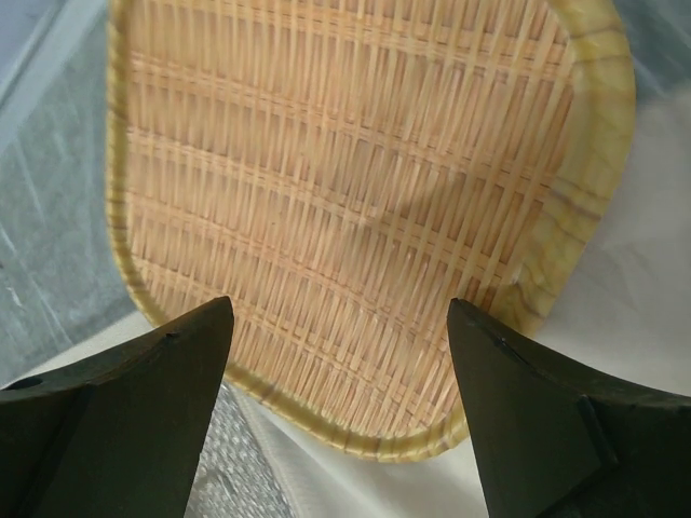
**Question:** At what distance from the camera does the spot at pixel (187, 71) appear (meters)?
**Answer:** 0.174

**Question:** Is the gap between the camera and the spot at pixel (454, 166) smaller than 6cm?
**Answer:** no

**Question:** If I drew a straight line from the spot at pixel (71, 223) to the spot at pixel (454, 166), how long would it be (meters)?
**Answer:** 0.259

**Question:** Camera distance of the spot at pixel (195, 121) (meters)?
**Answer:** 0.180

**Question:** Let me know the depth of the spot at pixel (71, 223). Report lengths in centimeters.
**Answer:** 27.6

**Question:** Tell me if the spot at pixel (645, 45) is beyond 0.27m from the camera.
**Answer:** no

